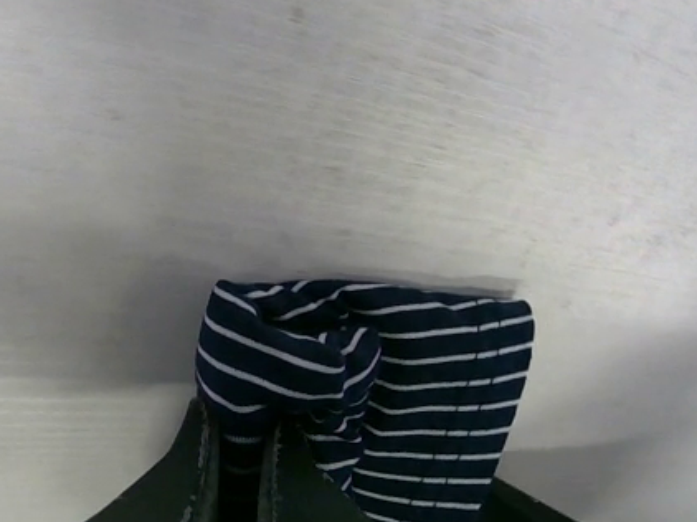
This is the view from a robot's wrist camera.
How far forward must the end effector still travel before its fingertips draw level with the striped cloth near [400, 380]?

Around 1.1cm.

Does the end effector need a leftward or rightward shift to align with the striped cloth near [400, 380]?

Right.

